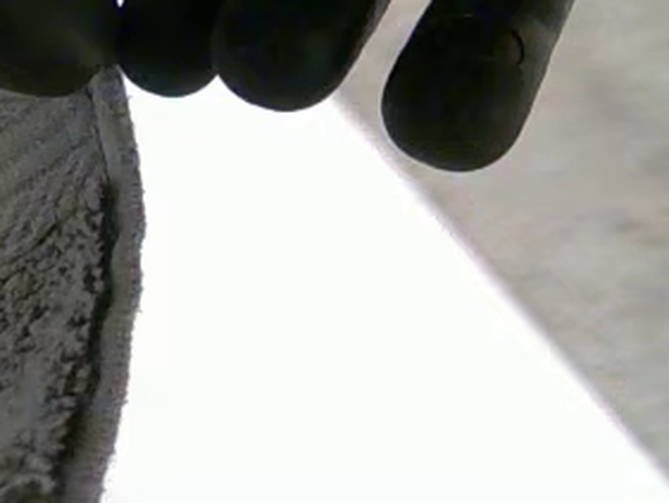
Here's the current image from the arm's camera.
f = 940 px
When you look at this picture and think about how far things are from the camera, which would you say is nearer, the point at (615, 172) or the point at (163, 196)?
The point at (163, 196)
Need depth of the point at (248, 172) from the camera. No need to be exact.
0.62 m
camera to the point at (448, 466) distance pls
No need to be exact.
0.58 m
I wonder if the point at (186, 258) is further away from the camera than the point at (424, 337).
No
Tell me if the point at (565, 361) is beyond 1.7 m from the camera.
No
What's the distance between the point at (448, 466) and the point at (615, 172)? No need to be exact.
0.26 m
